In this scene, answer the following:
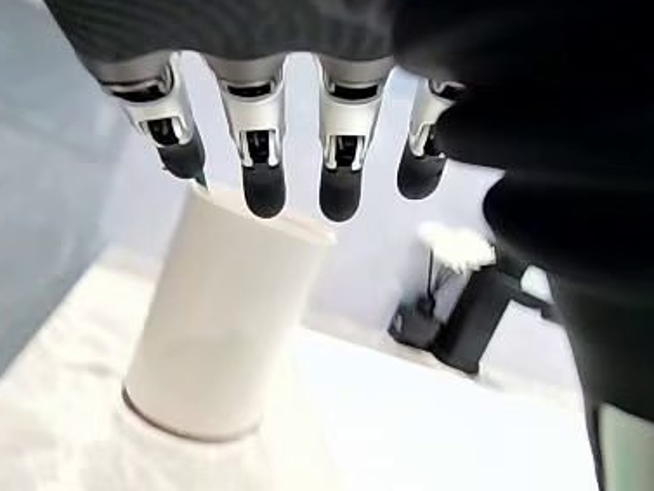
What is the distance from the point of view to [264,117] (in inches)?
6.08

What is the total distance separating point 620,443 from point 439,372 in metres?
0.533

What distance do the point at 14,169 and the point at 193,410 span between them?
0.374 m

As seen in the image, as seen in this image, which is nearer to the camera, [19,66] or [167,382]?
[167,382]

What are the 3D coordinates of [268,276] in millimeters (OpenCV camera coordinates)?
(-33, 18, 299)

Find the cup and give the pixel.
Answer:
(217, 323)

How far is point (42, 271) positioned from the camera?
0.566 m

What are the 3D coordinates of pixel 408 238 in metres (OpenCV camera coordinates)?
(0.100, -0.007, 0.666)

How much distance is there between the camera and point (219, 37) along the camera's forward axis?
3.51 inches

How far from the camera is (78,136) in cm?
54.7

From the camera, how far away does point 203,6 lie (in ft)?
0.270

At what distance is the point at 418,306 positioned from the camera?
672mm

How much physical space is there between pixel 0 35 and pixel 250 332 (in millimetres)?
412

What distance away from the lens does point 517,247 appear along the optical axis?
7.3 centimetres

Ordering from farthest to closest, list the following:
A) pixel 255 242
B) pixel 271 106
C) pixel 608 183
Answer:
pixel 255 242 > pixel 271 106 > pixel 608 183

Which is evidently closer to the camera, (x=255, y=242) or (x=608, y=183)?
(x=608, y=183)

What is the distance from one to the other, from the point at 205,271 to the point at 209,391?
2.67 inches

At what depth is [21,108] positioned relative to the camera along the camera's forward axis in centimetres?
53.1
